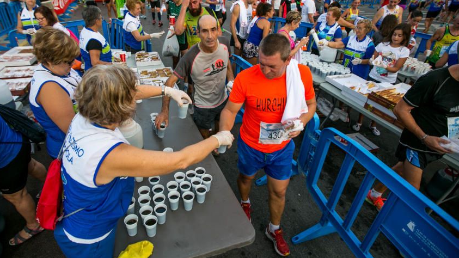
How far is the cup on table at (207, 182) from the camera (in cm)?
209.8
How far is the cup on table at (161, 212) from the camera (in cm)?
179.8
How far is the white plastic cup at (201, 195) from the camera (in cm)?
195.2
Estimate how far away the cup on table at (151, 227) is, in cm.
170.7
